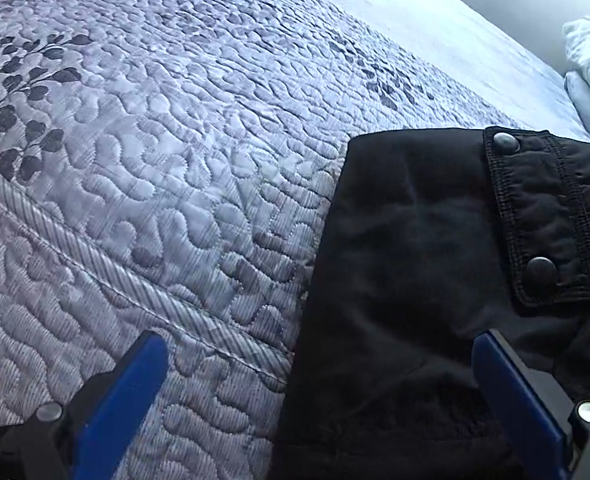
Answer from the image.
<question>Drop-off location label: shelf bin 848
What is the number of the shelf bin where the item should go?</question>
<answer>Bin 848</answer>
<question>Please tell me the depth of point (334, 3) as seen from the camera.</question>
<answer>61.0 centimetres</answer>
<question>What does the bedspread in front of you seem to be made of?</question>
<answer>Quilted fabric</answer>
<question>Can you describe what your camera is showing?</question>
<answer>A black fabric item with a snap-fastened tab lies on a grey-lilac quilted bedspread with dark leaf patterns, with the blue-padded fingers of my gripper in the foreground.</answer>
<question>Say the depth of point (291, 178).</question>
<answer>28.4 centimetres</answer>
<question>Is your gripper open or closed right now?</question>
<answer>My gripper is open.</answer>
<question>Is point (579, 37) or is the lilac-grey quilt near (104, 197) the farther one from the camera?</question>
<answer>Point (579, 37)</answer>
